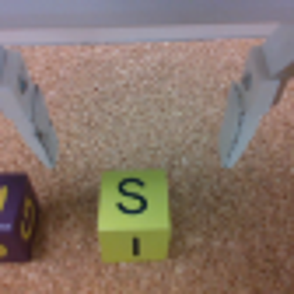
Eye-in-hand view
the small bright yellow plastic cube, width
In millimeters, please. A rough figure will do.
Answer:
33 millimeters or so.
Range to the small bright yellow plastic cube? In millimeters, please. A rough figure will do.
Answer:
Roughly 174 millimeters from the viewpoint.
